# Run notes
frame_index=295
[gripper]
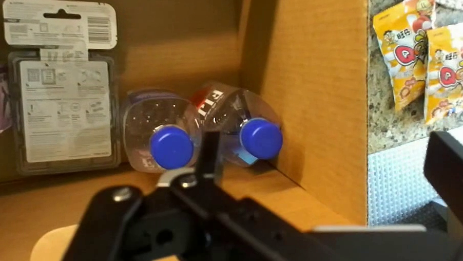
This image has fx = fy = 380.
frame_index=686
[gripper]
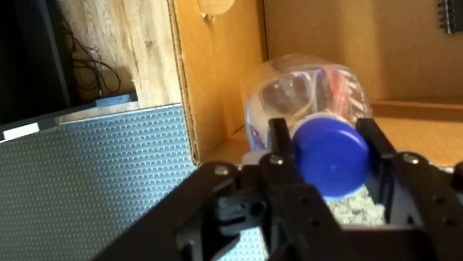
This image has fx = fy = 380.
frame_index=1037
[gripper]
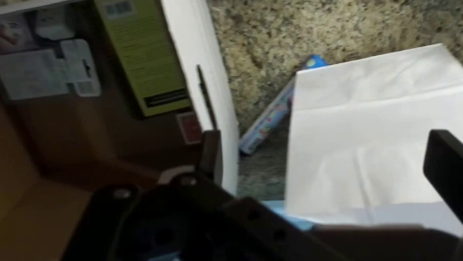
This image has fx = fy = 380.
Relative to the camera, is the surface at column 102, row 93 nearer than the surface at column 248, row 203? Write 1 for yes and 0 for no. 0
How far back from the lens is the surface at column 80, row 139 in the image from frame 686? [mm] The surface at column 80, row 139 in the image from frame 686 sits about 1652 millimeters away.
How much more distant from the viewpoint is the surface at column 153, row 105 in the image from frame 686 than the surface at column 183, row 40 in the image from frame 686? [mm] Roughly 1279 millimeters farther from the camera.
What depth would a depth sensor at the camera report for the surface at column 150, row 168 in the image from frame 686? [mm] The camera is 1593 millimeters from the surface at column 150, row 168 in the image from frame 686.
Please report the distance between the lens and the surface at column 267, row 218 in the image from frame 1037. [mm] Its depth is about 92 millimeters.
